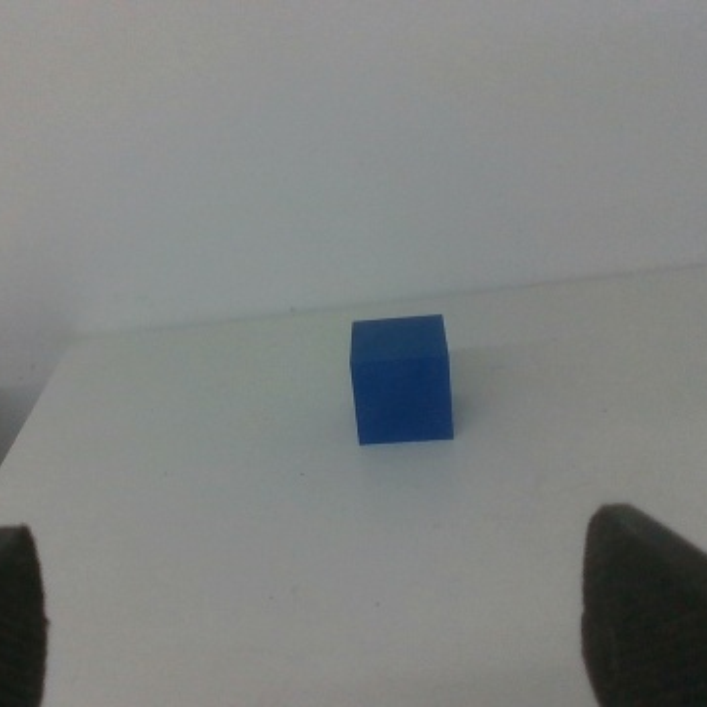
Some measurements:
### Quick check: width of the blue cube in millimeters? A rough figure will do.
50mm

